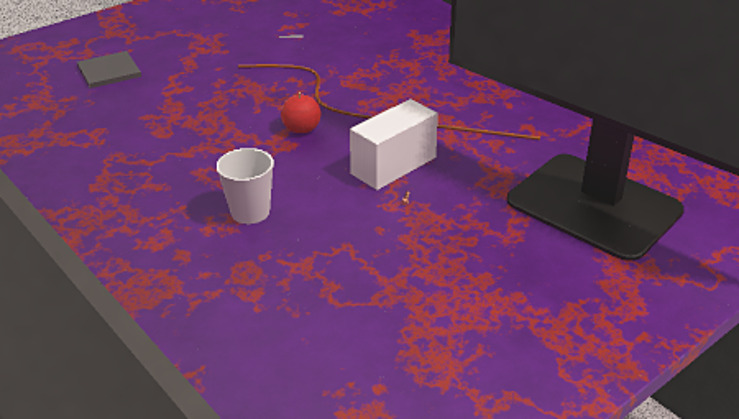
Question: Measured from the camera, is the monitor at pixel (659, 23) farther than the tile at pixel (109, 69)?
Answer: no

Question: the spot at pixel (104, 79) further from lens than the cup at pixel (247, 193)
Answer: yes

Question: Kindly provide the distance between the spot at pixel (636, 186) and the monitor at pixel (659, 23). Answer in a sentence.
Answer: Going straight from the spot at pixel (636, 186) to the monitor at pixel (659, 23) covers 31 cm.

Question: Which one is closer up, the spot at pixel (638, 372) or the spot at pixel (580, 171)? Answer in a sentence.
Answer: Looking at the spot at pixel (638, 372) and the spot at pixel (580, 171), the camera sits closer to the spot at pixel (638, 372).

Question: how far away is the block at pixel (393, 143) from the camera in this shot
Answer in a sentence.
Answer: The block at pixel (393, 143) lies at roughly 131 cm from the camera.

Question: Depth estimate for the spot at pixel (636, 186), please. Answer in a sentence.
Answer: The spot at pixel (636, 186) is at a depth of 132 cm.

